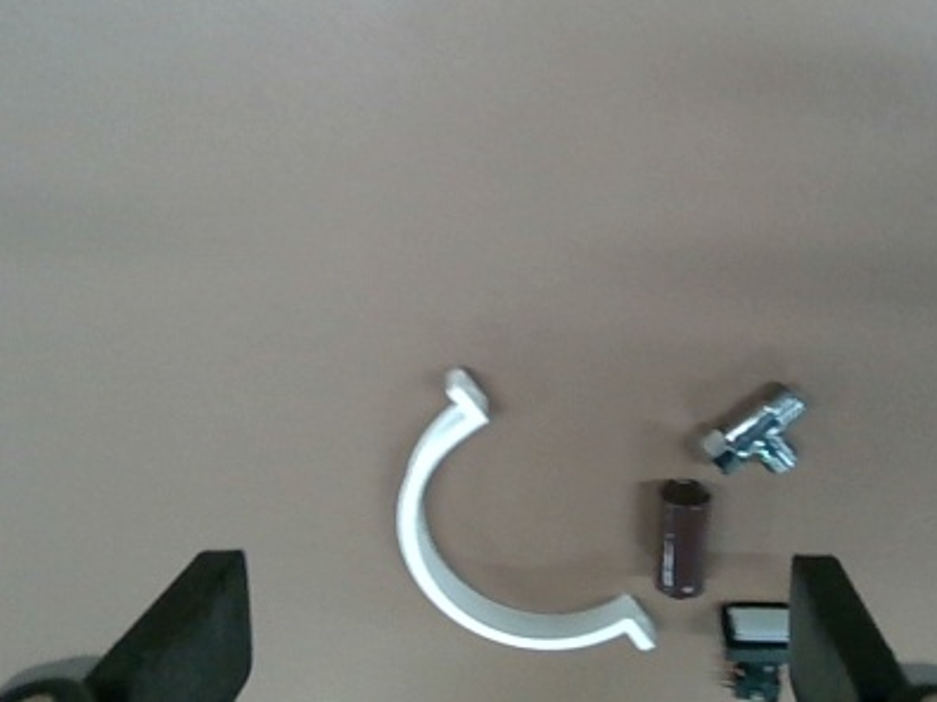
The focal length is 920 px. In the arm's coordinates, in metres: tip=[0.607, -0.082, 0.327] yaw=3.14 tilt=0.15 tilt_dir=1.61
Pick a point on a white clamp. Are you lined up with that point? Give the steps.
White clamp: at (620, 617)
Spot straight below the gripper: (553, 226)
Error right in the image ≈ 0.033 m
Error up in the image ≈ -0.232 m
Image right, in the arm's axes = (cos(yaw), sin(yaw)) = (cos(3.14), sin(3.14)) = (-1.000, 0.002)
Image up, in the arm's axes = (-sin(yaw), cos(yaw)) = (-0.002, -1.000)
Move = error right × image right + error up × image up = 0.033 × (-1.000, 0.002) + (-0.232) × (-0.002, -1.000) = (-0.033, 0.232) m
New position = tip + move = (0.607, -0.082) + (-0.033, 0.232) = (0.574, 0.150) m
Length of the move = √((-0.033)² + 0.232²) = 0.234 m
Lined up (within 0.02 m)? 0.234 ≥ 0.02, so no
